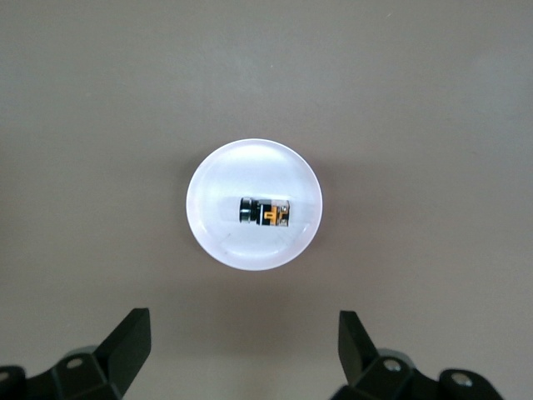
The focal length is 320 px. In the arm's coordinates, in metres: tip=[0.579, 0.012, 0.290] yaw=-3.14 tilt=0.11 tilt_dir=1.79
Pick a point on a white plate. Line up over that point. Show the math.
White plate: pixel (258, 168)
Spot straight below the gripper: (253, 201)
Error right in the image ≈ 0.007 m
Error up in the image ≈ 0.042 m
Image right, in the arm's axes = (cos(yaw), sin(yaw)) = (cos(-3.14), sin(-3.14)) = (-1.000, -0.002)
Image up, in the arm's axes = (-sin(yaw), cos(yaw)) = (0.002, -1.000)
Move = error right × image right + error up × image up = 0.007 × (-1.000, -0.002) + 0.042 × (0.002, -1.000) = (-0.007, -0.042) m
Target = tip + move = (0.579, 0.012) + (-0.007, -0.042) = (0.572, -0.030) m
Distance to move = √((-0.007)² + (-0.042)²) = 0.043 m
Lined up before moving (within 0.02 m)? 0.043 ≥ 0.02, so no
